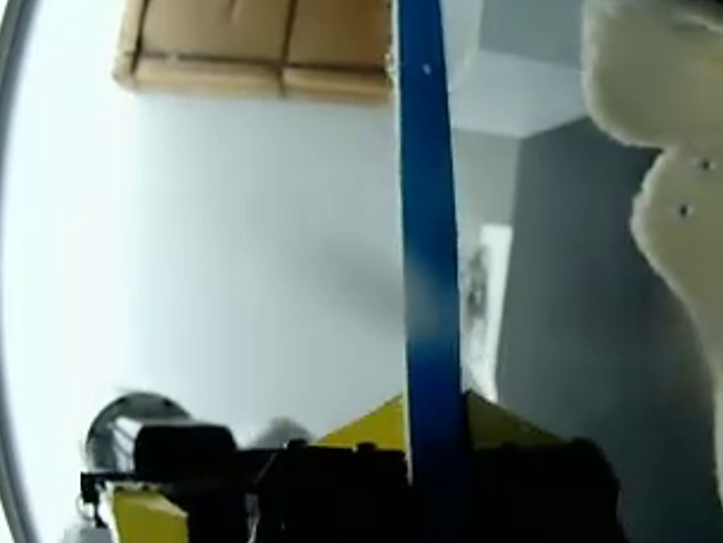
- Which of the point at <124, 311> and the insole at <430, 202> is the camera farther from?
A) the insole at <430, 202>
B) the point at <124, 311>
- B
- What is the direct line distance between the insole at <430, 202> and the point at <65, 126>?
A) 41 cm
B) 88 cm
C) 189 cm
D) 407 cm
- C
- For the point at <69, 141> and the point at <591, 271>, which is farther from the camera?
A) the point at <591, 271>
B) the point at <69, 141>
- B
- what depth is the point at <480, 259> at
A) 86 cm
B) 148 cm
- B
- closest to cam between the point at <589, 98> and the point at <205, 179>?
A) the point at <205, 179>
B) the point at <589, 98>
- B
